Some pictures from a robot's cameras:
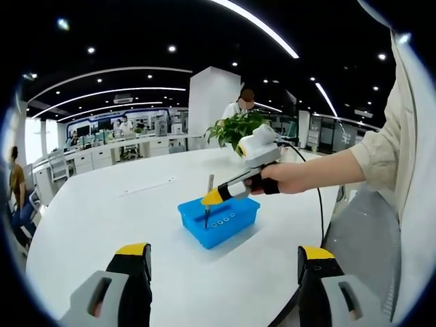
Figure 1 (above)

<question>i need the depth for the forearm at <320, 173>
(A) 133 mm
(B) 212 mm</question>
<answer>(B) 212 mm</answer>
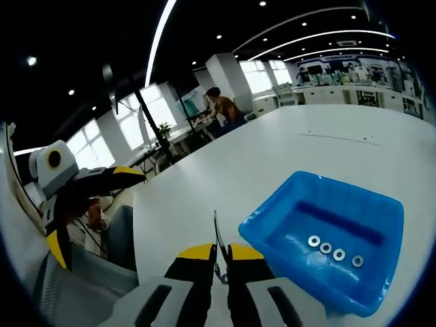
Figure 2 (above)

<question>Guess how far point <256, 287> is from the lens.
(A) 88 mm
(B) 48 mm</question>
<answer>(B) 48 mm</answer>
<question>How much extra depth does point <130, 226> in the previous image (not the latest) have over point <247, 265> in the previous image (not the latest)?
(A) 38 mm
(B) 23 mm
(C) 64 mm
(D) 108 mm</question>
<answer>(C) 64 mm</answer>
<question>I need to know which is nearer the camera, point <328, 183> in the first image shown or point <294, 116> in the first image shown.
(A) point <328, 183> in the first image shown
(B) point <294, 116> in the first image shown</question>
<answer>(A) point <328, 183> in the first image shown</answer>
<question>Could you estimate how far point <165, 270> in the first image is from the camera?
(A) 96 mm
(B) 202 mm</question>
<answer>(B) 202 mm</answer>
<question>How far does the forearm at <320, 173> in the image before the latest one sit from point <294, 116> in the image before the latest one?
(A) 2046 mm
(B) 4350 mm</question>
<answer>(A) 2046 mm</answer>
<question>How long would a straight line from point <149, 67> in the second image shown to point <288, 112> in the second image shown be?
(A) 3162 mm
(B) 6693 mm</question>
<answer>(A) 3162 mm</answer>
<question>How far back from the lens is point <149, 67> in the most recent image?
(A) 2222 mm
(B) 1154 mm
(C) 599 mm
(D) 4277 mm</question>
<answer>(A) 2222 mm</answer>
